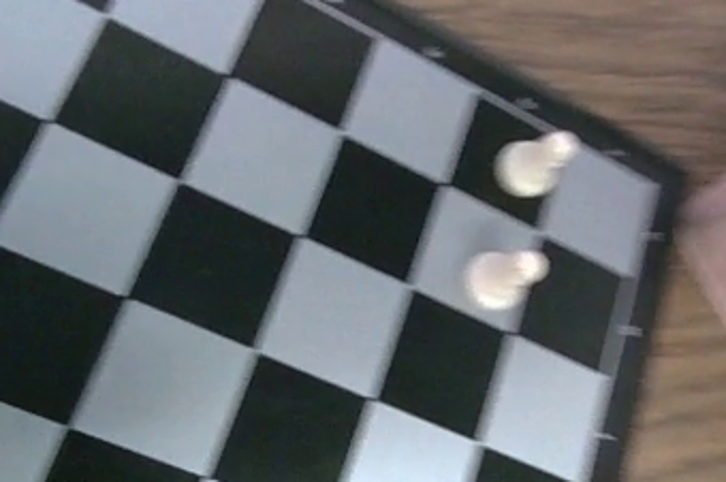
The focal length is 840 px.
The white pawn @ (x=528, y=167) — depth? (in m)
From where the picture was taken, the white pawn @ (x=528, y=167) is about 0.233 m away.
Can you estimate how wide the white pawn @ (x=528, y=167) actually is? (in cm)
The width across the white pawn @ (x=528, y=167) works out to 1.5 cm.
